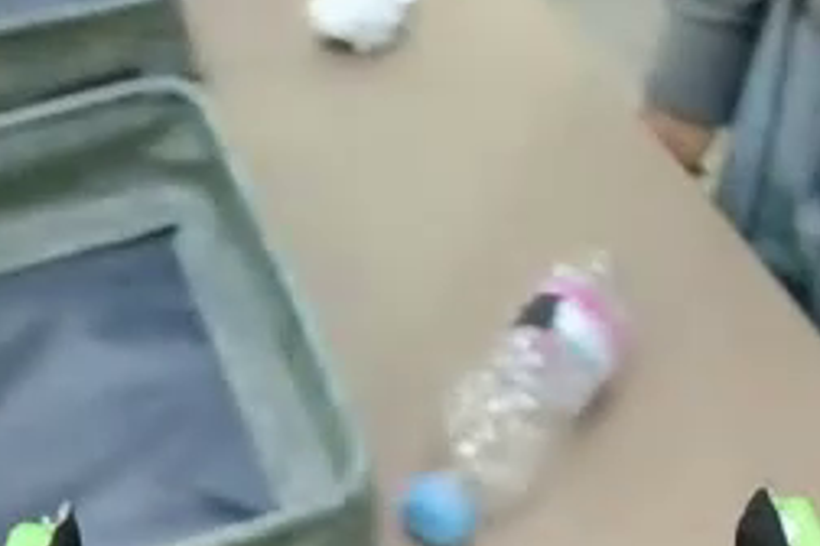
Depth to the bottle at 561,346, please.
(a) 54 centimetres
(b) 27 centimetres
(a) 54 centimetres
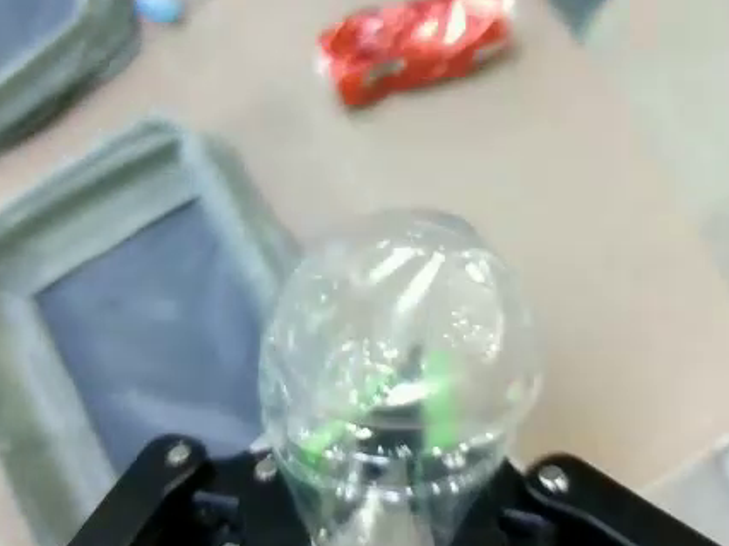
Depth to the red can, please.
(a) 69 centimetres
(b) 38 centimetres
(b) 38 centimetres
